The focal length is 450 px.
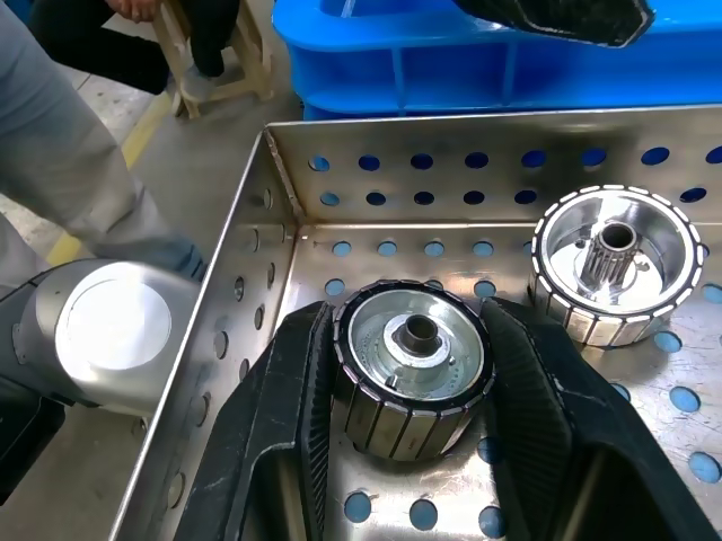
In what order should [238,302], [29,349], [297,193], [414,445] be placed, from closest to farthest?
[414,445] < [238,302] < [297,193] < [29,349]

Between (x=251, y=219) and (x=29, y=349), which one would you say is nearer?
(x=251, y=219)

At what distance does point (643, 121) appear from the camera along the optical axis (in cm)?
10.8

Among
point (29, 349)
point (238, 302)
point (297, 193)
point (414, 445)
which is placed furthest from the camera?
point (29, 349)

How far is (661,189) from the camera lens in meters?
0.126

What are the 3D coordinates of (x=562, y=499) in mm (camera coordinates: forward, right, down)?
(62, 29, 32)

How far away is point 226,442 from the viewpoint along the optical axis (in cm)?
6.0

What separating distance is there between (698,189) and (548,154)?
46 millimetres

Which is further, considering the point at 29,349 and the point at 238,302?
the point at 29,349

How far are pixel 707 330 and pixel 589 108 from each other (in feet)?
0.213

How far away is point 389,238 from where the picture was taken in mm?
147

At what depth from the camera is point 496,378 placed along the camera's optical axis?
0.088 m

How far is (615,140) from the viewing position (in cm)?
11.4

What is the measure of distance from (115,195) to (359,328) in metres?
0.831

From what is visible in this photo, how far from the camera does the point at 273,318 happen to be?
0.134 meters

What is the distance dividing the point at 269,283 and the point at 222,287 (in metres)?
0.026

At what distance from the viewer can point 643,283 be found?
0.336 feet

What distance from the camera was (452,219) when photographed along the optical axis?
0.476 feet

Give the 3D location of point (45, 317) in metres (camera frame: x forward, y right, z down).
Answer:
(0.238, -0.167, 0.025)

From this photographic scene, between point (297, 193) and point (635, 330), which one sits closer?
point (635, 330)

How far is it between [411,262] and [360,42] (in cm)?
6.4

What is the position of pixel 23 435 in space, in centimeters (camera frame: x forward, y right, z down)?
(24.4, -18.4, 9.1)

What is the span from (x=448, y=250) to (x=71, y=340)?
21.5 centimetres
